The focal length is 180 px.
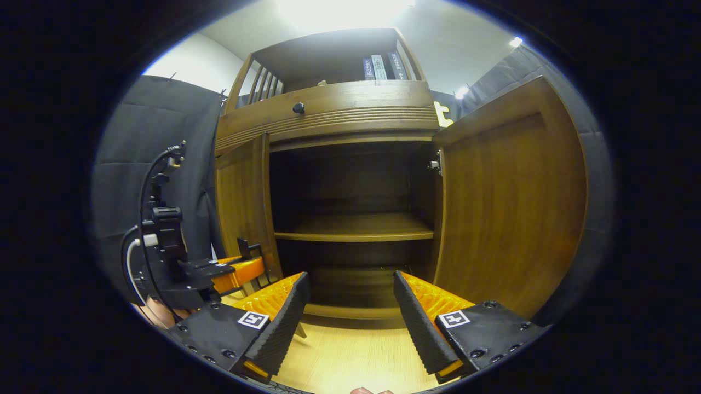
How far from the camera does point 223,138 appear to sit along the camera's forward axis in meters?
0.348

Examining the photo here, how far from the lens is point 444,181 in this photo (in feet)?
0.924

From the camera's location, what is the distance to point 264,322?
60 millimetres

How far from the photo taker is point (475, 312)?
5.7 cm

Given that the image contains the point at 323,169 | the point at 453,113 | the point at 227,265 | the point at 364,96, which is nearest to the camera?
the point at 227,265

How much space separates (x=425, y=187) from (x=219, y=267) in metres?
0.490

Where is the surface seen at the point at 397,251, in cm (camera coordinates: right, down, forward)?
(20.2, 25.5, 72.8)

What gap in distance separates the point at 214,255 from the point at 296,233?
4.158ft

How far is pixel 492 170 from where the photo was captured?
0.501ft

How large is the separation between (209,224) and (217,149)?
1056mm

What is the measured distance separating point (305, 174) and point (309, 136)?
425 mm

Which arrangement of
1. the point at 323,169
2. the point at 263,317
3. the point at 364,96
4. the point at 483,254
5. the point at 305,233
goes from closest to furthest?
the point at 263,317 → the point at 483,254 → the point at 364,96 → the point at 305,233 → the point at 323,169

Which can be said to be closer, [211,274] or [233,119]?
[211,274]

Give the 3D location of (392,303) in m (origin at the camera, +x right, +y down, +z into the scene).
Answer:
(0.131, 0.370, 0.457)

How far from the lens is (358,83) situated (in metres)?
0.302

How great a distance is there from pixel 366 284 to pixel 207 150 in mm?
1488

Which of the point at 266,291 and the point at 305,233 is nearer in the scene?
the point at 266,291

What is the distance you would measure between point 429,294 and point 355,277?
625 millimetres

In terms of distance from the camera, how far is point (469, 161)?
7.92 inches

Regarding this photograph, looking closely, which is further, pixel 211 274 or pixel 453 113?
pixel 453 113

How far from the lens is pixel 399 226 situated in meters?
0.417

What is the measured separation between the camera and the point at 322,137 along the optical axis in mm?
329

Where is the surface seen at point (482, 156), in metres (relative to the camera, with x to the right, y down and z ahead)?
(0.164, -0.063, 0.168)
